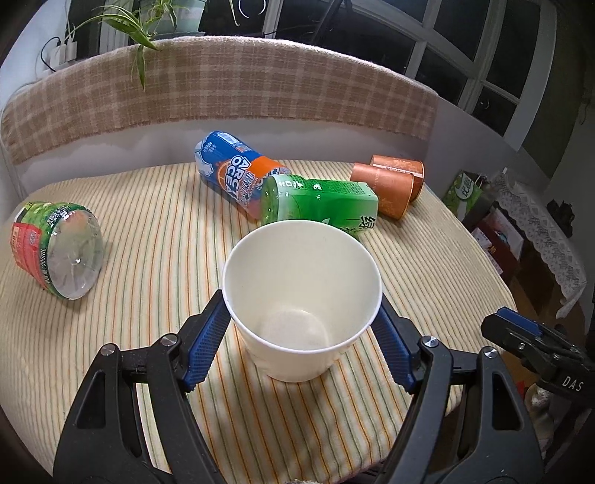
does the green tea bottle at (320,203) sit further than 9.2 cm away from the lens Yes
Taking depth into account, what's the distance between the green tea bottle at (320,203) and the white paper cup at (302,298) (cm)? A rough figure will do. Approximately 10 cm
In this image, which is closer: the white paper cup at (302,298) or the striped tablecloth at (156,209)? The white paper cup
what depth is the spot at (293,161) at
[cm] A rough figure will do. Approximately 38 cm
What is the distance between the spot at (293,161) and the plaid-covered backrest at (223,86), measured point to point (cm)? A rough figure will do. Approximately 17 cm
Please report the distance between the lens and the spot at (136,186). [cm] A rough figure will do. Approximately 25 cm
